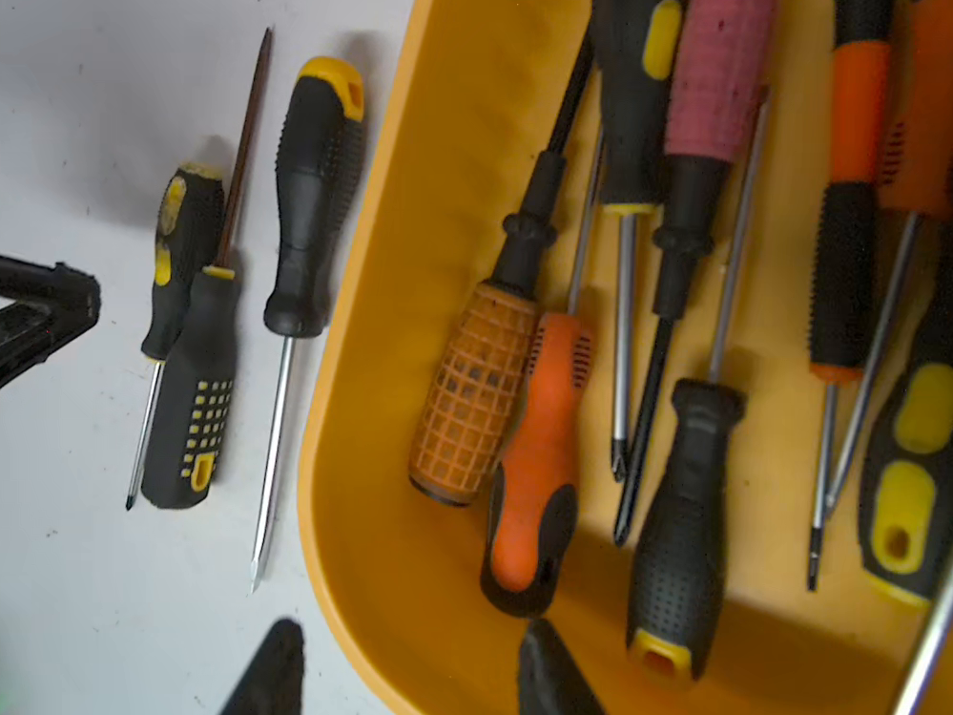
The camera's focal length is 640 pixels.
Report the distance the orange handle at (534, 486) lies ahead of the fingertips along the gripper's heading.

Approx. 76mm.

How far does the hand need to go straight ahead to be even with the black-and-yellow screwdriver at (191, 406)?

About 143mm.

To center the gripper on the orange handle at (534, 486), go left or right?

Right, I think.

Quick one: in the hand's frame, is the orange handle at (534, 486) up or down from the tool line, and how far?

The TCP, moving up or down in the gripper's frame to center on the orange handle at (534, 486), needs to go 40mm down.

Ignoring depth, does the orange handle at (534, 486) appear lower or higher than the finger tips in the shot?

In the shot, the orange handle at (534, 486) appears higher than the finger tips.

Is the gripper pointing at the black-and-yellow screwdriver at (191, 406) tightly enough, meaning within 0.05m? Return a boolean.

False

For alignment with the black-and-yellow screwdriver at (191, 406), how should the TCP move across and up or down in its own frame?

It's 83mm left and 65mm down in the gripper's frame.

